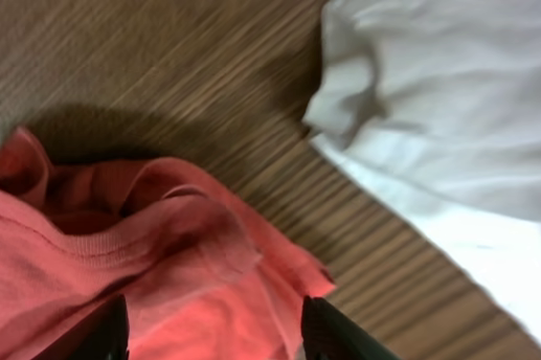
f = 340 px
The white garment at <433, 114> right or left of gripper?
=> right
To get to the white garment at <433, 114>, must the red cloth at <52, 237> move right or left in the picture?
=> right
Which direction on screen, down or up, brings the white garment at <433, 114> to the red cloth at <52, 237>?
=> down
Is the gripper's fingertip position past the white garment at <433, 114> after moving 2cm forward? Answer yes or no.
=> no
